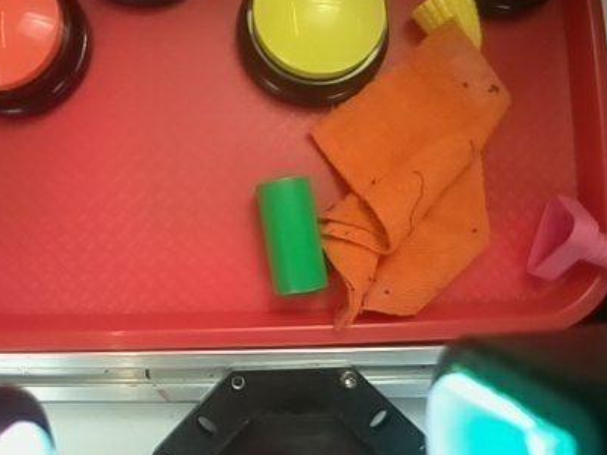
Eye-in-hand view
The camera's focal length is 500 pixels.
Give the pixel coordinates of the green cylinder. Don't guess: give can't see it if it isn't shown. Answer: (291,236)
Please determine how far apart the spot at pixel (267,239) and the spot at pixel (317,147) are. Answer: ~6.3 cm
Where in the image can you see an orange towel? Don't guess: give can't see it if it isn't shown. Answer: (417,179)
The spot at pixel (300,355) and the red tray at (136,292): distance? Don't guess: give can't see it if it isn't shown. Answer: ~9.6 cm
